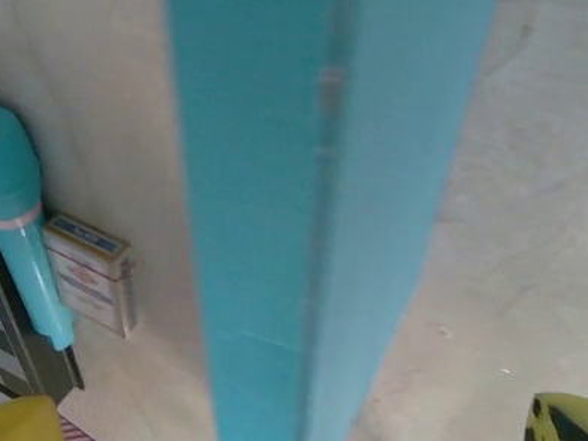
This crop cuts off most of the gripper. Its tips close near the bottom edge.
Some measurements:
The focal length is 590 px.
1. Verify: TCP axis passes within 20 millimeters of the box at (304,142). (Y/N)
N.
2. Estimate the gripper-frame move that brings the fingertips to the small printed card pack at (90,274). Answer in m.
Left 0.129 meters; down 0.141 meters; forward 0.260 meters.
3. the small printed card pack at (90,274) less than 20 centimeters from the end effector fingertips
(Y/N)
N.
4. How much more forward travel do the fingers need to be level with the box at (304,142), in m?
0.011 meters.
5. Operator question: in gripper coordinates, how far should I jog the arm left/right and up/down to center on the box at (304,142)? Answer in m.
Right 0.002 meters; up 0.043 meters.
